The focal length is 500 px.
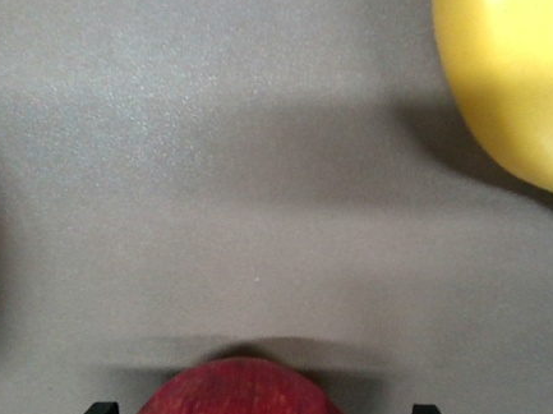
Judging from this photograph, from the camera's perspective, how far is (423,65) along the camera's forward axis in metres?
0.137

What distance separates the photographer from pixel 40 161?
153 millimetres

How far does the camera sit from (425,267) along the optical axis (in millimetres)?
146

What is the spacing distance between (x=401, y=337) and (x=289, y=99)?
8.0cm

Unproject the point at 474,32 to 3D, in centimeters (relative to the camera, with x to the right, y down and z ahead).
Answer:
(4.3, -3.8, 10.9)

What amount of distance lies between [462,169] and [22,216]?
0.438 feet

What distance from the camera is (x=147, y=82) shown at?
14.6cm

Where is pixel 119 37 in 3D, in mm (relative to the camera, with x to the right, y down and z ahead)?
(-44, -47, 144)

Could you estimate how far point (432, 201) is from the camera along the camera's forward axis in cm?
14.3

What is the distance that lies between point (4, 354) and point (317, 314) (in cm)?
10.6

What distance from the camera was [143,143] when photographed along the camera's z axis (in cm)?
14.9

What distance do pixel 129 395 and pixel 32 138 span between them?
8.7cm

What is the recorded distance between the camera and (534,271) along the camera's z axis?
0.468 feet

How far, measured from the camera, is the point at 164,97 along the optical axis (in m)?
0.146

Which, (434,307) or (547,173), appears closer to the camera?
(547,173)

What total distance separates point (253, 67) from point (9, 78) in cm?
7.2

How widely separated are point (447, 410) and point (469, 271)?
47 mm

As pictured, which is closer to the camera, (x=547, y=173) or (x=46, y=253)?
(x=547, y=173)

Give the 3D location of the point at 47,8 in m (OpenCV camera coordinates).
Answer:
(-0.064, -0.055, 0.145)

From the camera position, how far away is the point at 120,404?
0.537ft

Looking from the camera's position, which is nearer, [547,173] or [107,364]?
[547,173]
